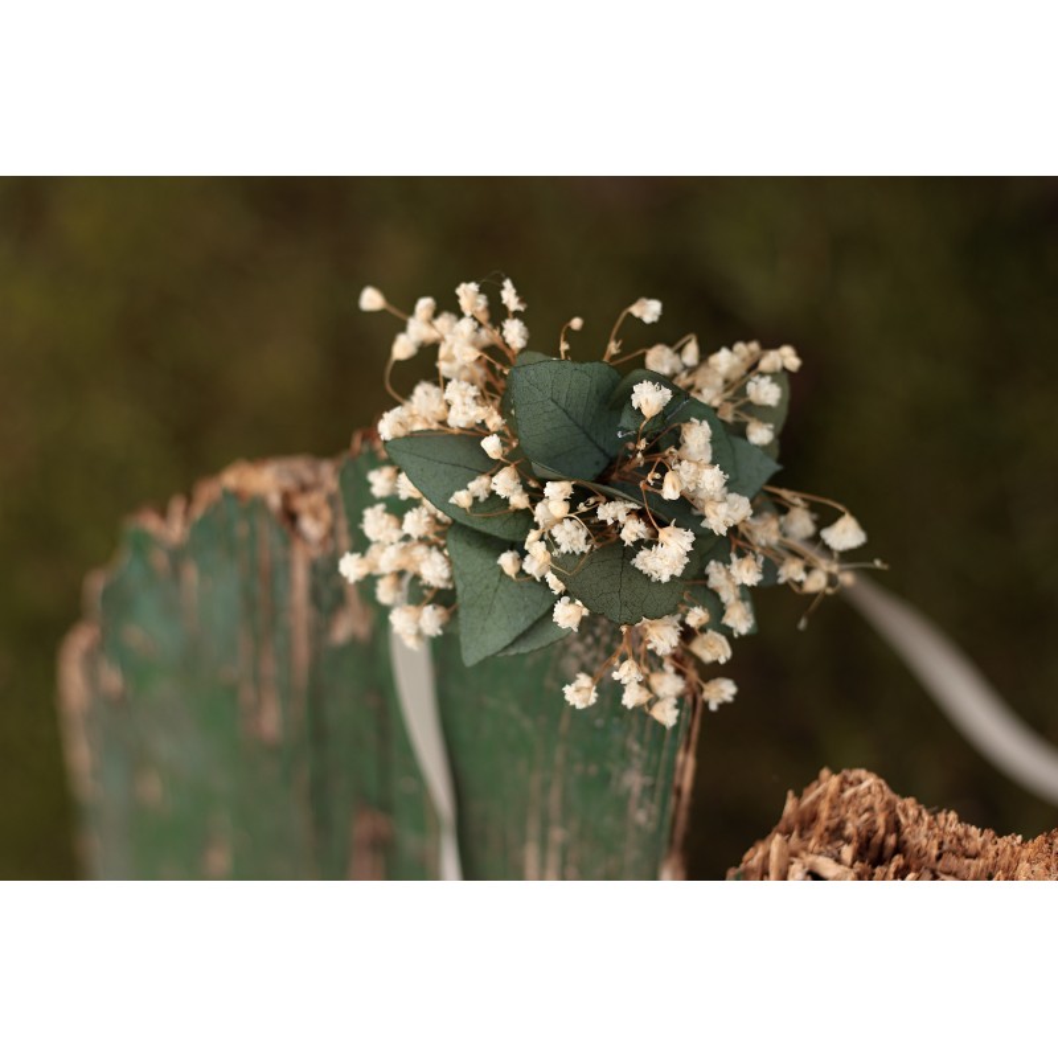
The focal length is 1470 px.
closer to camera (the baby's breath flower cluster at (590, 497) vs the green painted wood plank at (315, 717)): the baby's breath flower cluster
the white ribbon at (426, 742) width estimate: 6 mm
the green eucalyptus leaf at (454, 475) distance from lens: 241 mm
